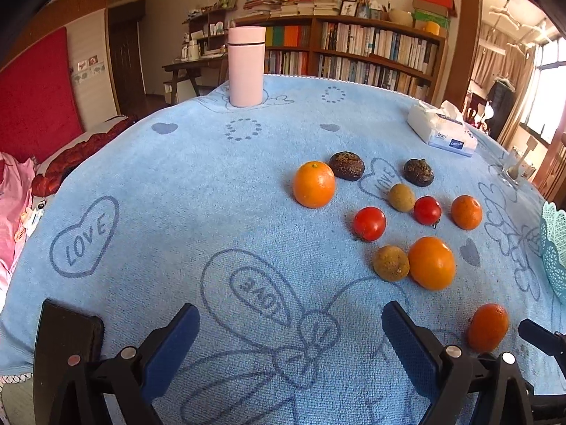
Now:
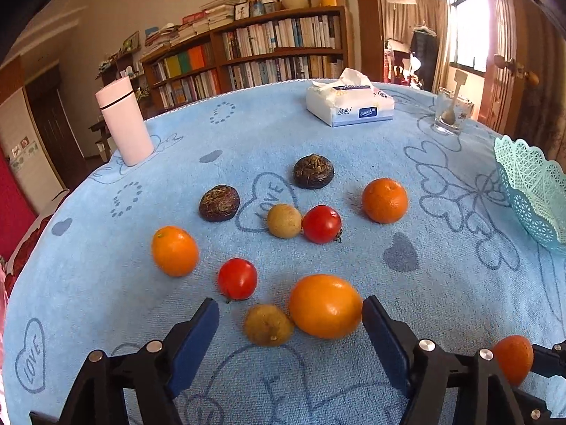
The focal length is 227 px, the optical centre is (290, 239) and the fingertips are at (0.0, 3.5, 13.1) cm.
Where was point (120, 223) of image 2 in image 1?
[238, 147]
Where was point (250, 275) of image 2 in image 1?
[382, 224]
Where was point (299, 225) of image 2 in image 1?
[413, 205]
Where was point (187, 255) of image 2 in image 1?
[329, 192]
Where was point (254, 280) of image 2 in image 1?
[383, 229]
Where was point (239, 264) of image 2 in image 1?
[377, 212]
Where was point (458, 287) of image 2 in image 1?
[501, 291]
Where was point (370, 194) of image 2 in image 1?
[461, 203]
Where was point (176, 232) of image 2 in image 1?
[327, 169]
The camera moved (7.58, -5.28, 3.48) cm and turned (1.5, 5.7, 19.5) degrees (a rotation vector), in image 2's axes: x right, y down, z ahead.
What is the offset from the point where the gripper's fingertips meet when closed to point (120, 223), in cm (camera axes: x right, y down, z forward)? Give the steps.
Same point in image 1: (238, 147)
Lens distortion: too large to triangulate
Depth ~ 20.1 cm
Right of the camera ~ -19.1 cm
Down from the camera ~ -1.8 cm
From the fingertips = (right, down, depth) - fingertips = (-19.1, -1.8, 20.1) - (0.0, 3.5, 13.1) = (-19.1, -5.3, 7.0) cm
Would closing now pinch that exact spot? no
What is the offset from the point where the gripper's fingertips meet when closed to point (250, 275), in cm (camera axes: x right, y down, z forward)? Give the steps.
Same point in image 1: (382, 224)
Lens distortion: too large to triangulate
Depth ~ 14.2 cm
Right of the camera = (x - centre x) * depth / focal length = (250 - 290) * 14.2 / 227 = -2.5 cm
Down from the camera = (y - centre y) * depth / focal length = (275 - 239) * 14.2 / 227 = 2.3 cm
From the fingertips = (right, down, depth) - fingertips = (-2.5, 2.3, 14.2) - (0.0, 3.5, 13.1) = (-2.5, -1.2, 1.1) cm
Would closing now pinch that exact spot? maybe
